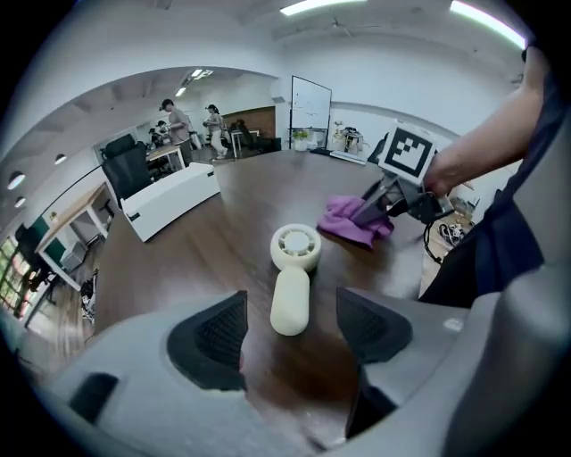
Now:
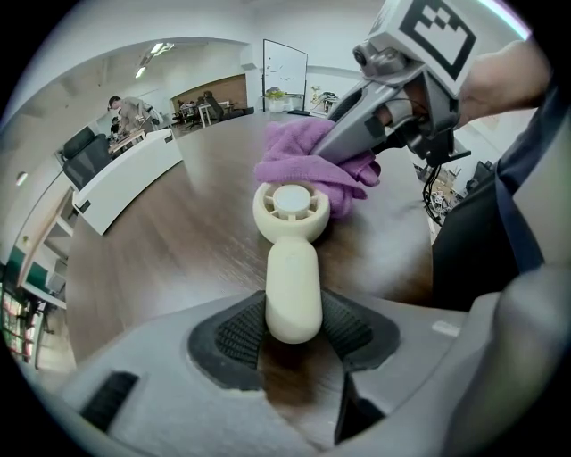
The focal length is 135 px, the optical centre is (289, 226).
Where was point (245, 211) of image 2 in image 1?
[269, 245]
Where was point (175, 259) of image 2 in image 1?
[213, 274]
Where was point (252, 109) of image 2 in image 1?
[279, 140]
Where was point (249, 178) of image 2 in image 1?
[274, 218]
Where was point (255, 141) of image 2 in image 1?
[281, 182]
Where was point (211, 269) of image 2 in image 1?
[240, 285]
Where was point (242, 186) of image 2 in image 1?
[268, 225]
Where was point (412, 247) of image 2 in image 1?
[401, 286]
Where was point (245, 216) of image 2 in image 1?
[269, 249]
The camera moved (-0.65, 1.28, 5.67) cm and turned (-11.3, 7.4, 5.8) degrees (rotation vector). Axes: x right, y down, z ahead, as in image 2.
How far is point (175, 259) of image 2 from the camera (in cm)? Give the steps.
Match in image 1: (213, 274)
Lens distortion: too large to triangulate
Depth ≈ 12.0 cm
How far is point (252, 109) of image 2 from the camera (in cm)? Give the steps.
Match in image 1: (279, 140)
Lens distortion: too large to triangulate
Depth ≈ 272.9 cm
